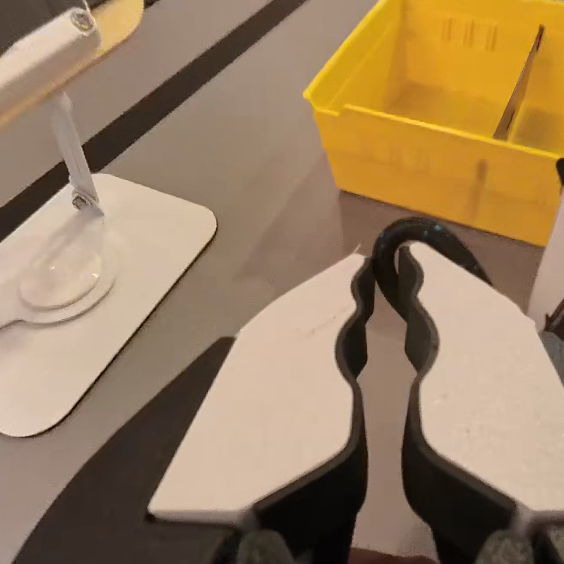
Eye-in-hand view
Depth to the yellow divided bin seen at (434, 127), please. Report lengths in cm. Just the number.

31.5

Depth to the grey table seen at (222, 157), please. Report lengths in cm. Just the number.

50.2

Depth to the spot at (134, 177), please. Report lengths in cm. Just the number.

50.8

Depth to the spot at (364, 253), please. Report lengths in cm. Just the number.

39.5

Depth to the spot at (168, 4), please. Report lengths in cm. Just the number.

71.4

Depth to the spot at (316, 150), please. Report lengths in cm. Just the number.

48.4

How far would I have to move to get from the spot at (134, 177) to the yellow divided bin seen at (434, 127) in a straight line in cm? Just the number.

31.1

